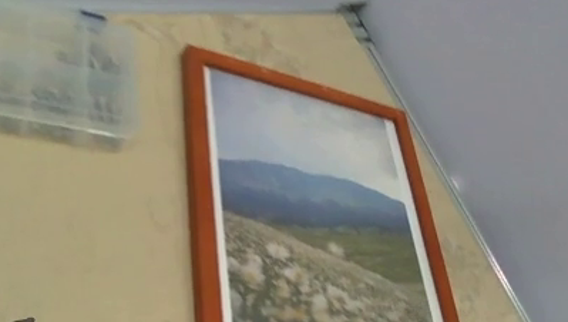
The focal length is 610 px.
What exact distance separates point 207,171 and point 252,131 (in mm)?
95

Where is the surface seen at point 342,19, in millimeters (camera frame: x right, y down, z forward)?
(88, -213, 971)

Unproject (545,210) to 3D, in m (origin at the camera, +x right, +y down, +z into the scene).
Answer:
(0.357, 0.069, 0.848)

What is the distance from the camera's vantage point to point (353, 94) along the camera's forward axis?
85.4 centimetres

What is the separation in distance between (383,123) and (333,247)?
24.5cm

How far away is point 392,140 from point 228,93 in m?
0.250

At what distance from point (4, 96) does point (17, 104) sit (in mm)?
13

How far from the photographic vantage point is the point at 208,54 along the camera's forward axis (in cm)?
73.8

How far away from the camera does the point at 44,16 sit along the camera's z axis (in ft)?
2.001

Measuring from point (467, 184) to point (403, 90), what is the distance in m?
0.182

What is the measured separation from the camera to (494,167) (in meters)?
0.897

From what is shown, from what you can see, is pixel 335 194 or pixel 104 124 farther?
pixel 335 194

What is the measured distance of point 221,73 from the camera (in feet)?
2.440

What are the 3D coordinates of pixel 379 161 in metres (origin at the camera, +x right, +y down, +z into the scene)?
(0.124, 0.003, 0.815)

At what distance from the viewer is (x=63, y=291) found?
507 mm

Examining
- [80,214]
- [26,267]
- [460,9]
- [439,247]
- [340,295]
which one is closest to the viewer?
[26,267]

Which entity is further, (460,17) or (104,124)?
(460,17)

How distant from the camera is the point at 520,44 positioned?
0.853 m

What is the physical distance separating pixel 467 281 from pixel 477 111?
0.256 meters

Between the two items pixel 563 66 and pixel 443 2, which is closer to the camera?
pixel 563 66

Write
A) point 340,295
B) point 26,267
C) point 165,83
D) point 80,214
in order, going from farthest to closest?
point 165,83
point 340,295
point 80,214
point 26,267

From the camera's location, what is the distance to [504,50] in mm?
869

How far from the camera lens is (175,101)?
2.277ft
